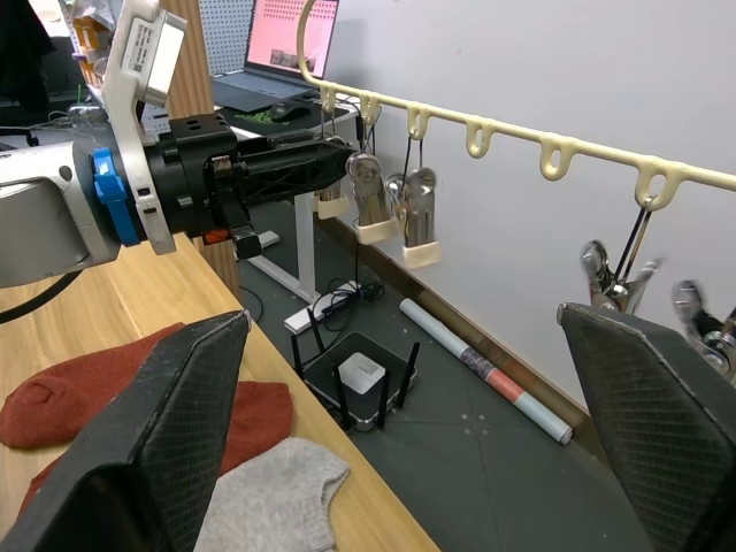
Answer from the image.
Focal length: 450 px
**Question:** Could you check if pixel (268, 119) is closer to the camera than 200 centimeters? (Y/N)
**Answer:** Y

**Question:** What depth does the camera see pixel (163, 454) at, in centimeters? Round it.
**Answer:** 6 centimeters

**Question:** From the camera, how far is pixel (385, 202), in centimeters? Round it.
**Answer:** 26 centimeters

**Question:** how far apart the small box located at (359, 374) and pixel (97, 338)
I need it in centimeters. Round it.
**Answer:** 82 centimeters

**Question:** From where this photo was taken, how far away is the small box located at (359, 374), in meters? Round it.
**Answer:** 1.17 meters

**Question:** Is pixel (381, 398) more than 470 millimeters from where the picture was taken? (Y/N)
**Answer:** Y

